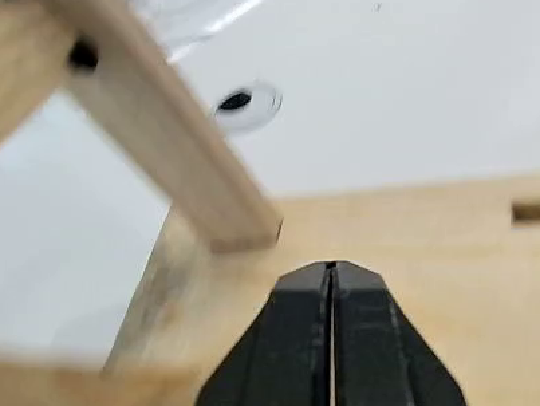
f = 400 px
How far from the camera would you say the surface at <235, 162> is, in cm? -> Close to 18.2cm.
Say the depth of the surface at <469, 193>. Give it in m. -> Depth: 0.175m.
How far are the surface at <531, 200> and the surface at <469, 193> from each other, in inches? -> Looks like 1.0in.
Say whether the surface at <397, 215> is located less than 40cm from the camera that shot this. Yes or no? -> yes
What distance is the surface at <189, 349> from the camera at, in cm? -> The depth is 17.8cm.
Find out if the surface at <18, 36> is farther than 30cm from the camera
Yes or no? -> no
